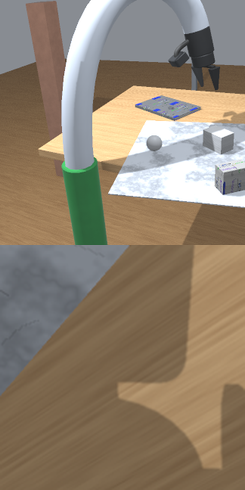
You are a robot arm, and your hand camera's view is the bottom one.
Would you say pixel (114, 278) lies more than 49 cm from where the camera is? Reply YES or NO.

NO

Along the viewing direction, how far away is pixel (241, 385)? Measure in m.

0.260 m or so.

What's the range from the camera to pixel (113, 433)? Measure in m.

0.276 m or so.

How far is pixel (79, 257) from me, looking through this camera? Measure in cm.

23.4 cm or so.

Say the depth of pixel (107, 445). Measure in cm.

Around 27.9 cm.

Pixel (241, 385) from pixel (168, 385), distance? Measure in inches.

I'd say 0.9 in.

